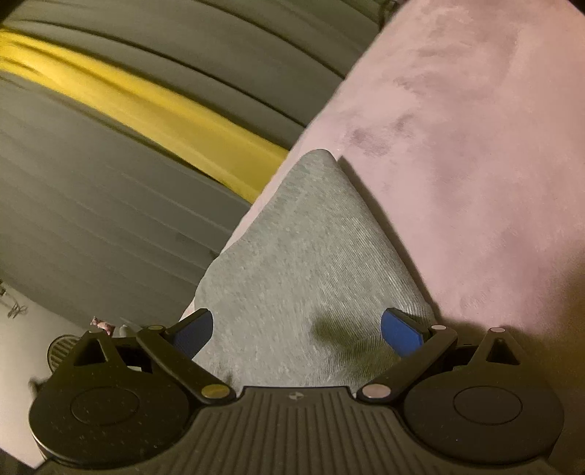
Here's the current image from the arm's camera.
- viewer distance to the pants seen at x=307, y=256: 9.5 in
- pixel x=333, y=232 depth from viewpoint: 8.7 in
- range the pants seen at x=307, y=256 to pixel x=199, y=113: 37.6 in
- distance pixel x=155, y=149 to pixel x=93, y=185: 16.3 in
